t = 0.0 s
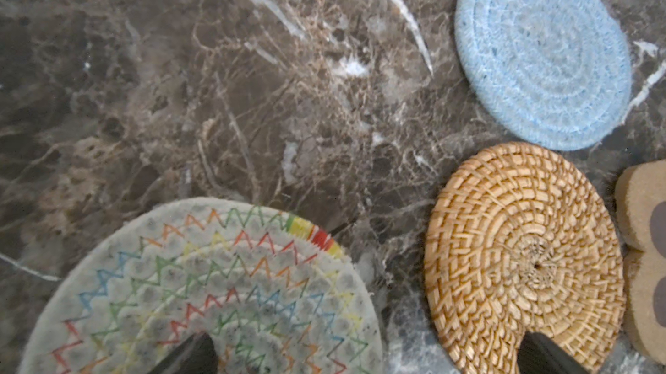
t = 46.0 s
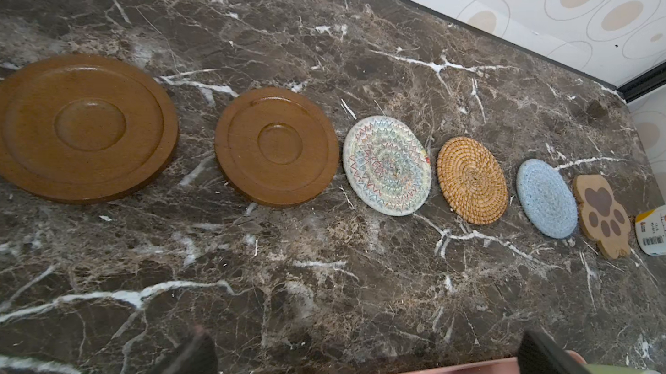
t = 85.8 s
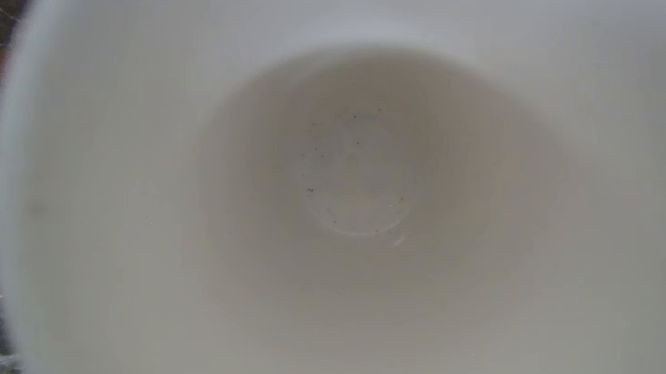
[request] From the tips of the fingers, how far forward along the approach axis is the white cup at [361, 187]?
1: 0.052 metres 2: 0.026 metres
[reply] 1
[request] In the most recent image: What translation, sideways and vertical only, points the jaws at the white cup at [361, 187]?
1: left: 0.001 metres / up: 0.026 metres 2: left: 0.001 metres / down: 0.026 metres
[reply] 1
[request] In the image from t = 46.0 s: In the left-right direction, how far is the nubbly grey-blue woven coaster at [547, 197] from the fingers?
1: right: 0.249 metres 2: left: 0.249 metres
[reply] 1
